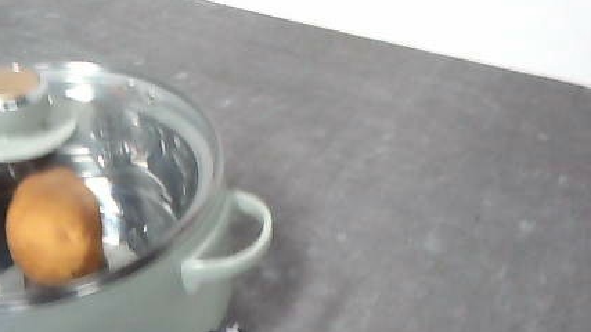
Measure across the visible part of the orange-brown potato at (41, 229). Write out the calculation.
Real size ≈ 5.9 cm
Endpoints: (8, 238), (99, 216)
Apparent size = √((99 − 8)² + (238 − 216)²) = 94 px
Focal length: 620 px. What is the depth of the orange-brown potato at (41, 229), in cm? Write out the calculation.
Distance = focal length × real size / apparent size = 620 × 5.9 / 94 = 38.9 cm
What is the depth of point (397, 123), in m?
0.66
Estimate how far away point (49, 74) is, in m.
0.46
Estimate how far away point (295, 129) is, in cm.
65.5
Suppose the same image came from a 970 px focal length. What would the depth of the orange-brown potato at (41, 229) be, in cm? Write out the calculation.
Distance = focal length × real size / apparent size = 970 × 5.9 / 94 = 60.9 cm
